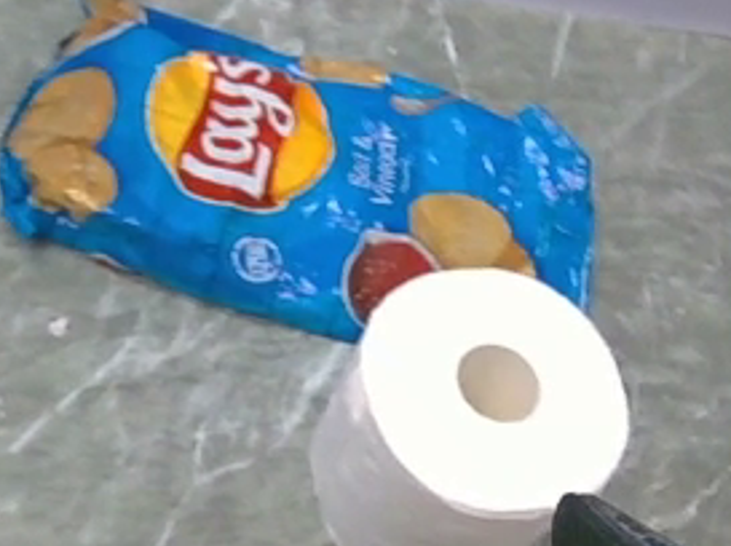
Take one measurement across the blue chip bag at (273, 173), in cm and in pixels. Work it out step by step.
Actual size ≈ 30.2 cm
Endpoints: (25, 96), (587, 270)
Apparent size = √((587 - 25)² + (270 - 96)²) = 588 px
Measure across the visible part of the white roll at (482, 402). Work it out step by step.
Actual size ≈ 14.6 cm
Endpoints: (332, 535), (583, 314)
Apparent size = √((583 - 332)² + (535 - 314)²) = 334 px
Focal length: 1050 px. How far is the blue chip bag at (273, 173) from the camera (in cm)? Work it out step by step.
Depth = focal length · actual size / apparent size = 1050 · 30.2 / 588 = 53.9 cm
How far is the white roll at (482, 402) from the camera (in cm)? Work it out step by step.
Depth = focal length · actual size / apparent size = 1050 · 14.6 / 334 = 45.9 cm
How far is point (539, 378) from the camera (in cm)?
42.2
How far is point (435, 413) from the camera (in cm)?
40.5
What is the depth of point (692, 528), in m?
0.521
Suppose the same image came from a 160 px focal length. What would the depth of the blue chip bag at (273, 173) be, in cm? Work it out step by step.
Depth = focal length · actual size / apparent size = 160 · 30.2 / 588 = 8.2 cm
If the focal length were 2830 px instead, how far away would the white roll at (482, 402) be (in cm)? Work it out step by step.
Depth = focal length · actual size / apparent size = 2830 · 14.6 / 334 = 123.7 cm
